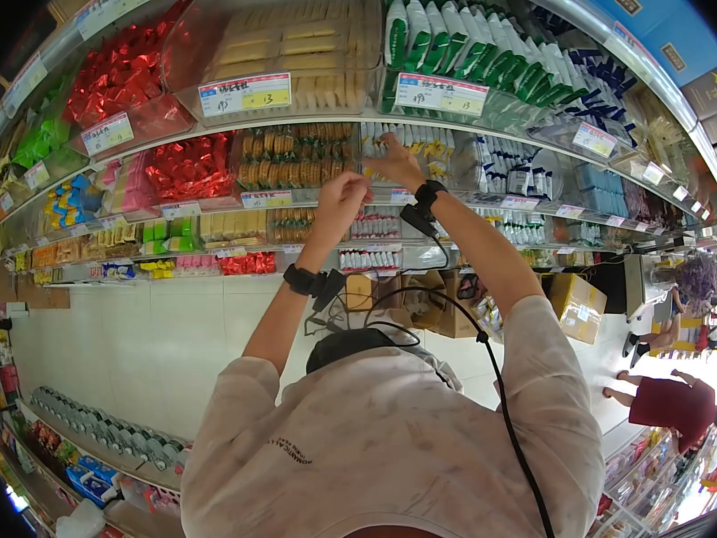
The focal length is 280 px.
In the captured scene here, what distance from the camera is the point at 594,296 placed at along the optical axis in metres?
1.11

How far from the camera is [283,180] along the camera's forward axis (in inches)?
20.15

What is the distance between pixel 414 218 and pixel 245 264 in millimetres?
786

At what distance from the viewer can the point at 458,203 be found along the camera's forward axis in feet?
1.32

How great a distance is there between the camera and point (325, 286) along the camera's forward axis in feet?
1.43

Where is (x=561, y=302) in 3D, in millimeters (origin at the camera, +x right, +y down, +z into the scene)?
(1009, 165, 1097)

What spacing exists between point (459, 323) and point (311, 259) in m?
0.93

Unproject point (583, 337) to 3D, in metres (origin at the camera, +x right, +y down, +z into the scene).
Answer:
(1.235, 0.370, 1.108)

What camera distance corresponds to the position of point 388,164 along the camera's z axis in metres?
0.48

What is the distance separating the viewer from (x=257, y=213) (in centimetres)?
82.7

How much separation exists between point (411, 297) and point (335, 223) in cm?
105.5

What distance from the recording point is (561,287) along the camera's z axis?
45.09 inches

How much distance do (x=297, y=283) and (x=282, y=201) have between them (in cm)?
21.5

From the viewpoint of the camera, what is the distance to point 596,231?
949mm

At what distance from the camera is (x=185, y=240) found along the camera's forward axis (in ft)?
2.43

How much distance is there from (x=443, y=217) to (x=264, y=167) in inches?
13.76

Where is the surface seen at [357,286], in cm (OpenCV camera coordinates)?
(-0.5, 8.0, 124.5)
